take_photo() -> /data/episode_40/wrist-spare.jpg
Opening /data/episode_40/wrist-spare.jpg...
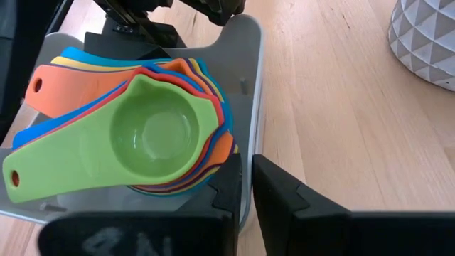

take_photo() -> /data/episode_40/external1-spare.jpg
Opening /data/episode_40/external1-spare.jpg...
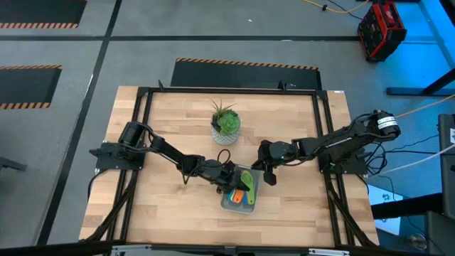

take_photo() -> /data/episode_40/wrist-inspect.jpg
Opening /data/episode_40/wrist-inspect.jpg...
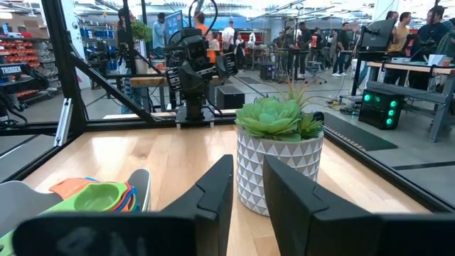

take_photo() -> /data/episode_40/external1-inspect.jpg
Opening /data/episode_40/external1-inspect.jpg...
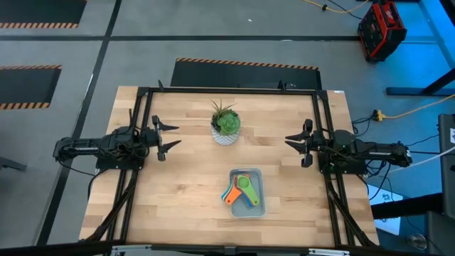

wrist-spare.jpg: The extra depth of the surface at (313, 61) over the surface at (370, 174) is 62 millimeters.
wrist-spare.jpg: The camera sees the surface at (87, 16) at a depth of 358 millimeters.
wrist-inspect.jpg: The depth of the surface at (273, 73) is 5602 millimeters.
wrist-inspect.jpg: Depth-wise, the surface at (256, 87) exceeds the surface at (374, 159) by 4561 millimeters.
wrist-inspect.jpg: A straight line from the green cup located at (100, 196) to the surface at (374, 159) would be 518 millimeters long.
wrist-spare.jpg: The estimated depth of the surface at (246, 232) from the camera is 158 millimeters.
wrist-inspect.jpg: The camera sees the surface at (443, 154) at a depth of 2406 millimeters.
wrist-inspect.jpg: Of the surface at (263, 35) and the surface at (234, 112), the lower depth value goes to the surface at (234, 112).
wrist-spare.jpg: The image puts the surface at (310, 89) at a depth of 199 millimeters.
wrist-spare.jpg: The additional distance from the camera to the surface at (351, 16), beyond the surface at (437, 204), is 94 millimeters.
